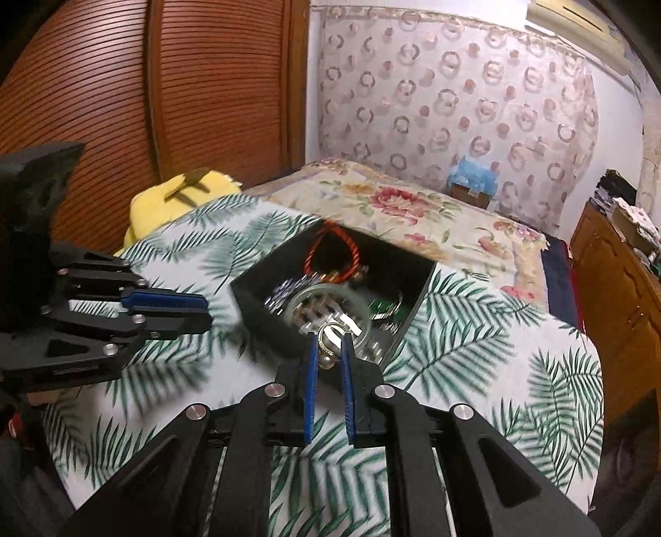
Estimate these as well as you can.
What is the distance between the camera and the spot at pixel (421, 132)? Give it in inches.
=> I'd estimate 64.7 inches.
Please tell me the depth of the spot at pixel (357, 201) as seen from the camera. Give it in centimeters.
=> That's 108.3 centimeters.
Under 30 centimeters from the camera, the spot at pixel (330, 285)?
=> Yes
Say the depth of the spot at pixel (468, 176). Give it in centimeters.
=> It's about 159.2 centimeters away.
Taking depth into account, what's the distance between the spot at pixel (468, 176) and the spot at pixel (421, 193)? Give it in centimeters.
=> That's roughly 78.0 centimeters.
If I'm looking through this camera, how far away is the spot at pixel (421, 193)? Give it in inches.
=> Approximately 46.5 inches.
